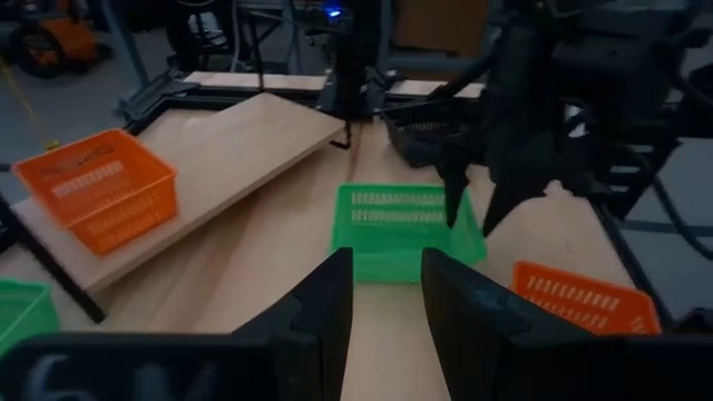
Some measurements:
How far off are the gripper fingertips from the green basket at (390, 216)? Answer in meters. A rough figure will do. Digits only.
Answer: 0.34
